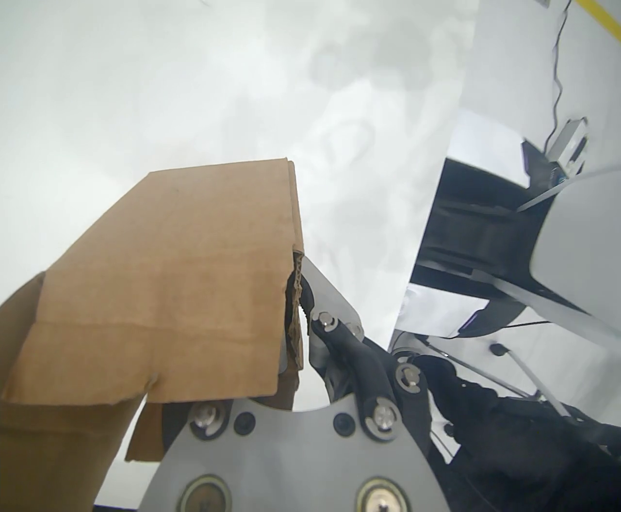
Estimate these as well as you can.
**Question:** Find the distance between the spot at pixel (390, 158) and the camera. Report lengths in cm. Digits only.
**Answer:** 27

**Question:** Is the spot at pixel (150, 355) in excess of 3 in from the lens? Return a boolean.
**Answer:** false

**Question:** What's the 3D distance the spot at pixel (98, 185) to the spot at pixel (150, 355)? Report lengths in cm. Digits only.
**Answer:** 25

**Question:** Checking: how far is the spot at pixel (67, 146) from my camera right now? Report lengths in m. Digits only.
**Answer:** 0.21

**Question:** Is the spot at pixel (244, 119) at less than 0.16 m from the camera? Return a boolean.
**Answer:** false

